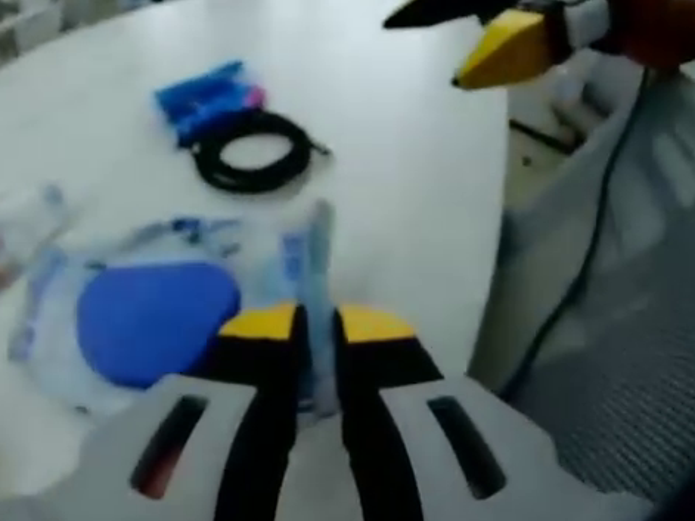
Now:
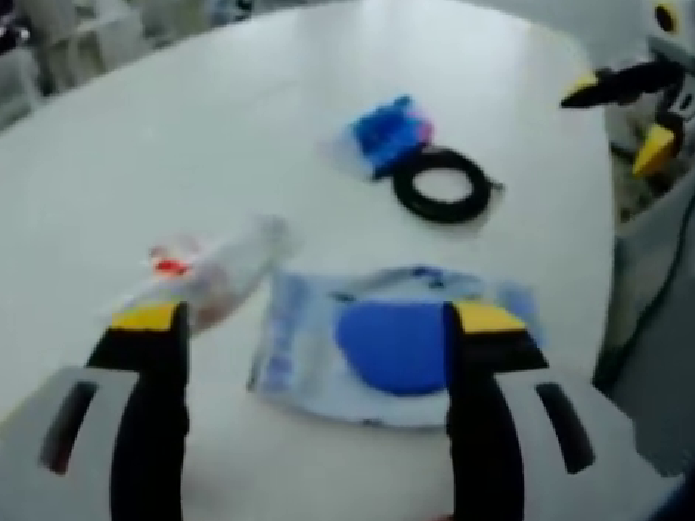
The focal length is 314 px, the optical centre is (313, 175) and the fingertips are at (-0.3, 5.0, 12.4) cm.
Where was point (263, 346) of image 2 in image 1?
[20, 315]
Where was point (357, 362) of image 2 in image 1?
[85, 342]
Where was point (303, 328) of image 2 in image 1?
[51, 299]
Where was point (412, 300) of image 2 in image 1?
[159, 262]
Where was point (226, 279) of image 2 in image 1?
[5, 246]
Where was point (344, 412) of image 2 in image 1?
[67, 394]
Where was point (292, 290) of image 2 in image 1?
[53, 258]
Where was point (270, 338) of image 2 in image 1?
[25, 308]
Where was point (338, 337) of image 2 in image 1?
[77, 311]
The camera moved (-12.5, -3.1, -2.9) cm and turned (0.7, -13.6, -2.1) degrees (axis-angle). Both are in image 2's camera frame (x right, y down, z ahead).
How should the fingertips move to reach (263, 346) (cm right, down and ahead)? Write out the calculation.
In image 1: (20, 315)
Lens distortion: too large to triangulate
Depth ~ 18.4 cm
Right of the camera ~ -3.3 cm
Down from the camera ~ 11.2 cm
From the fingertips = (right, down, depth) - fingertips = (-3.3, 11.2, 18.4) - (-0.3, 5.0, 12.4) = (-3.0, 6.2, 6.0) cm
Would closing now pinch that exact spot? no
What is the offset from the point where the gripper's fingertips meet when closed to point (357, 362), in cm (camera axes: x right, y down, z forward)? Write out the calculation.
In image 1: (85, 342)
Lens distortion: too large to triangulate
Depth ~ 17.9 cm
Right of the camera ~ 2.9 cm
Down from the camera ~ 12.2 cm
From the fingertips = (right, down, depth) - fingertips = (2.9, 12.2, 17.9) - (-0.3, 5.0, 12.4) = (3.2, 7.2, 5.5) cm
Would closing now pinch that exact spot? no
